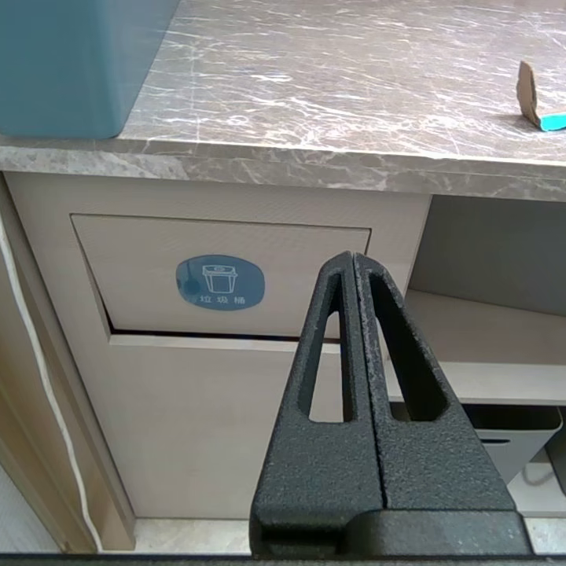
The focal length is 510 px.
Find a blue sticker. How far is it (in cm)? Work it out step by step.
Location: (218, 280)
Endpoints: (177, 282), (264, 282)
Apparent size = 264 - 177 = 87 px
Physical size ~ 10.2 cm
Distance = focal length * physical size / apparent size = 510 * 10.2 / 87 = 59.8 cm
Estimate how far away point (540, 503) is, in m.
1.081
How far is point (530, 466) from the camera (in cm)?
113.1
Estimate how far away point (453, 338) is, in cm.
84.9
